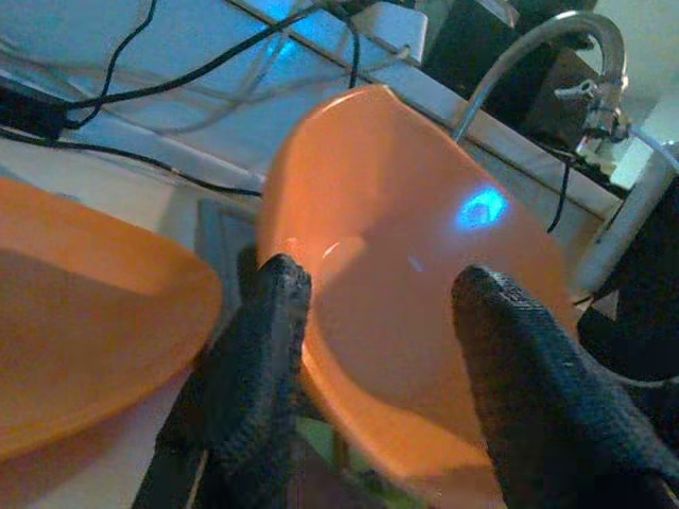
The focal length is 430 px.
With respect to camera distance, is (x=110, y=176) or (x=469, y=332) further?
(x=110, y=176)

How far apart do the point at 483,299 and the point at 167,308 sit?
0.19 metres

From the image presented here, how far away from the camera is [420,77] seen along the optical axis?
51.5 centimetres

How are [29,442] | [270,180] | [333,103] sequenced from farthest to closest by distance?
[333,103]
[270,180]
[29,442]

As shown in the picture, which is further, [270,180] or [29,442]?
[270,180]

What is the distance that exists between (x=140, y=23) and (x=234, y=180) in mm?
182

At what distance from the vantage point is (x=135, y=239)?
0.27 metres

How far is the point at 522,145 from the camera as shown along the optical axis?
584 millimetres

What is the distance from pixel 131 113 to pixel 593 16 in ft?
1.55

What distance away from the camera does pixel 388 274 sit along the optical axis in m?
0.27

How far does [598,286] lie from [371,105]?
0.54 metres

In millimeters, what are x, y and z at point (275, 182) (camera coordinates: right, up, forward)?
(-26, 29, 165)

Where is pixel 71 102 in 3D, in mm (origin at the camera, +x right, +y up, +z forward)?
(-272, 158, 426)

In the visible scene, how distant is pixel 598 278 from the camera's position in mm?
620

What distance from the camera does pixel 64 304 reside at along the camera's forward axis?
0.683ft

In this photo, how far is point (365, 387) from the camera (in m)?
0.21

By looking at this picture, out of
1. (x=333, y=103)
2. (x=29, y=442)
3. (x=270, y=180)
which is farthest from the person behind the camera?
(x=333, y=103)

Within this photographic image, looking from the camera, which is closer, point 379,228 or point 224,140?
point 379,228

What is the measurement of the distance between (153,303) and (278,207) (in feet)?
0.39

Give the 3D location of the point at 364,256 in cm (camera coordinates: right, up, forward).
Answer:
(1.3, 0.1, 26.2)

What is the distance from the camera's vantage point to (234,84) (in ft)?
1.55

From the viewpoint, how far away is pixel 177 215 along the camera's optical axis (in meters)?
0.39

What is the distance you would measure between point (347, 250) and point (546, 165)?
48.0 centimetres
